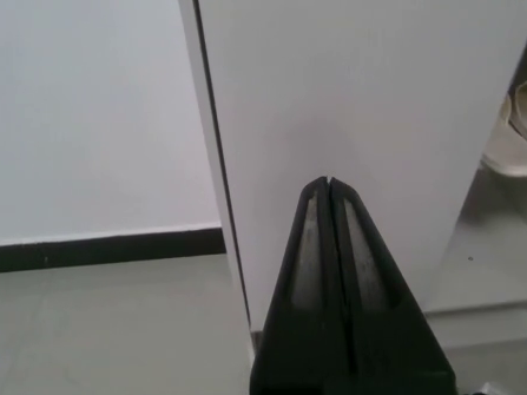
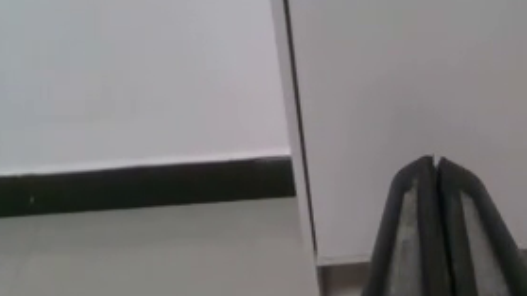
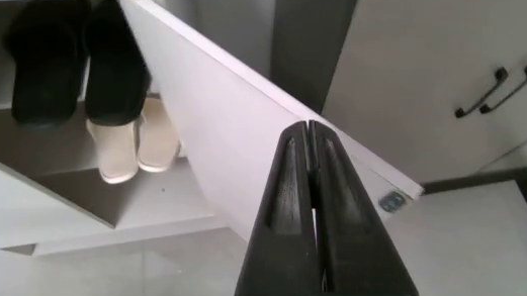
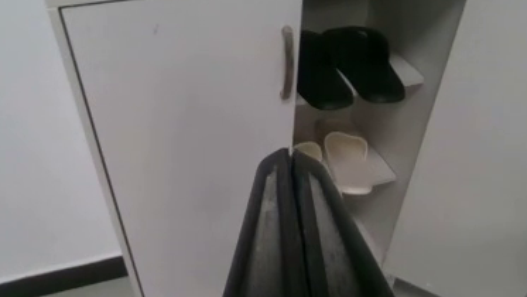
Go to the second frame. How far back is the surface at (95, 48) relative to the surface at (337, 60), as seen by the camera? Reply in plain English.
The surface at (95, 48) is 32 centimeters farther back.

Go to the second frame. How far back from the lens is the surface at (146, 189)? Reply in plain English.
That's 93 centimeters.

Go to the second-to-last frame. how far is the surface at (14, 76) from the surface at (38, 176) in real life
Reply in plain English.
Estimated: 23 centimeters.

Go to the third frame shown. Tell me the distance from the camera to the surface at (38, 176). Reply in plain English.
The camera is 68 centimeters from the surface at (38, 176).

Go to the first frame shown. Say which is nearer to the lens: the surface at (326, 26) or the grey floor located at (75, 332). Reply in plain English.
The surface at (326, 26), it seems.

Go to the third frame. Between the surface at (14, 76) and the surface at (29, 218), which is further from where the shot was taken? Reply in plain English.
It's the surface at (29, 218).

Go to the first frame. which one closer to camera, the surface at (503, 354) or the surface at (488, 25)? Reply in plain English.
Looks like the surface at (488, 25).

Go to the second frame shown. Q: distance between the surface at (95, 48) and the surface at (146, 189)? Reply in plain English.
Close to 22 centimeters.

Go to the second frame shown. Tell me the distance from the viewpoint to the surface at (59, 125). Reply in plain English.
About 88 centimeters.

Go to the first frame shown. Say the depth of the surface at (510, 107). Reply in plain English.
Approximately 48 centimeters.

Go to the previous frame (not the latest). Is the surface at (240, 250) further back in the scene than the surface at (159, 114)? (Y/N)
Y.

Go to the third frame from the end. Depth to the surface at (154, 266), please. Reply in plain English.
I'd estimate 86 centimeters.

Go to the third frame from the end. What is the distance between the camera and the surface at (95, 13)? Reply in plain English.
It's roughly 79 centimeters from the lens.

